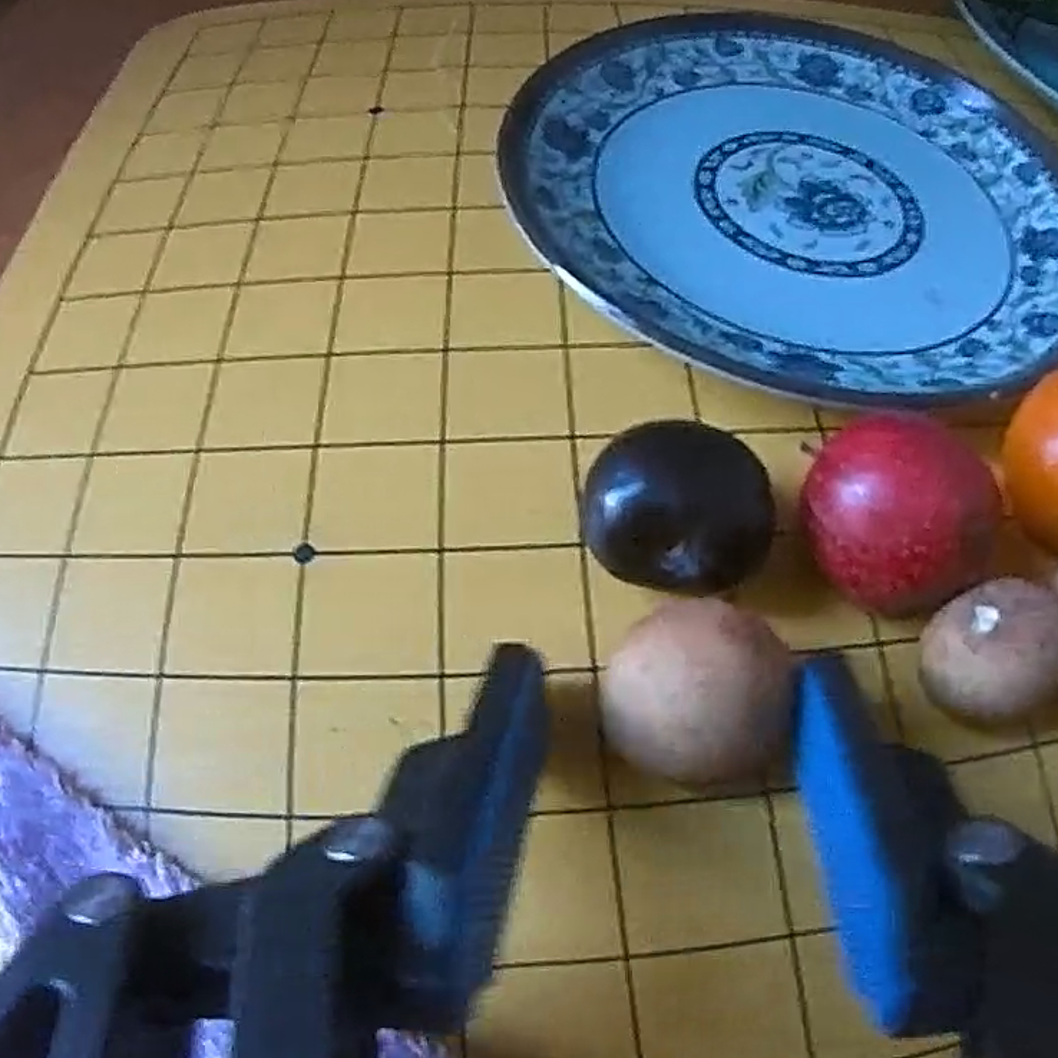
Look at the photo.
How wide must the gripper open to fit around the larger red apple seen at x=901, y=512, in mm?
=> Roughly 30 mm
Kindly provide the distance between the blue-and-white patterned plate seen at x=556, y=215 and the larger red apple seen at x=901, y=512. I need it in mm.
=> Roughly 98 mm
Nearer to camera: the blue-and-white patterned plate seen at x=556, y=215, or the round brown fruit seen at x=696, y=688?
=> The round brown fruit
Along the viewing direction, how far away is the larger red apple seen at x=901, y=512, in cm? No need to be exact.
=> Roughly 12 cm
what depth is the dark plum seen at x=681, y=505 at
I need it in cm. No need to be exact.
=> Roughly 13 cm
